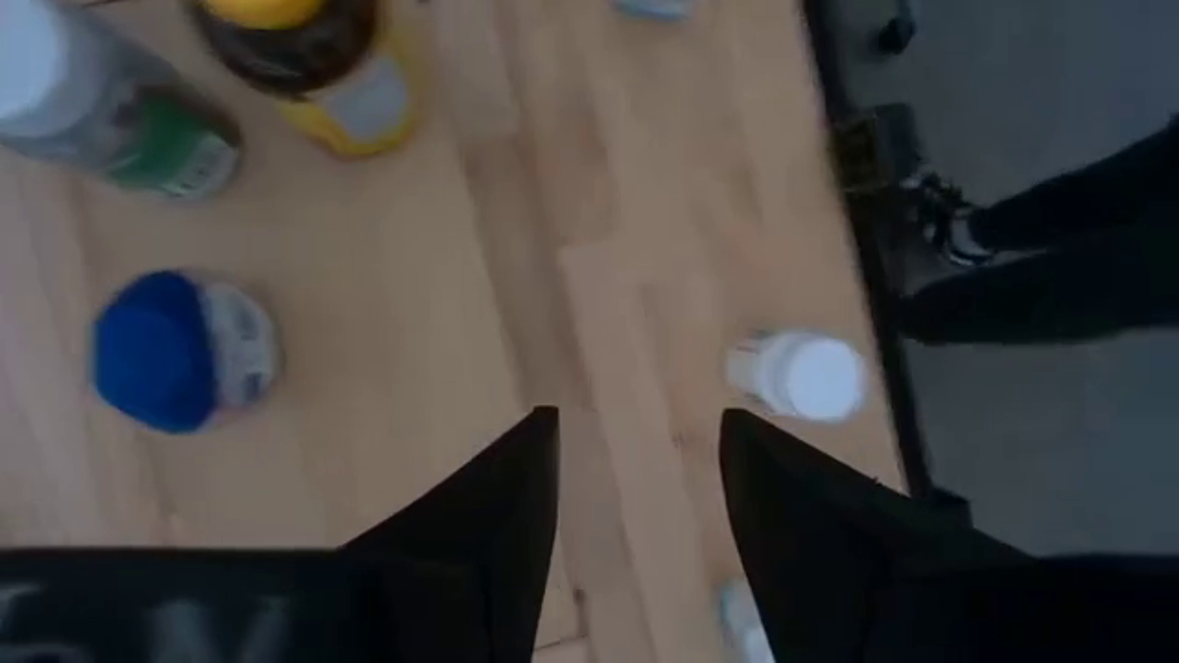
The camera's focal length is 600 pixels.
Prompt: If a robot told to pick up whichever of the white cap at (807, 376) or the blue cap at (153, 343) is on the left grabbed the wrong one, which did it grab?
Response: the white cap

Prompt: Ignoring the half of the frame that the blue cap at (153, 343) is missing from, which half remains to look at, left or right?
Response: left

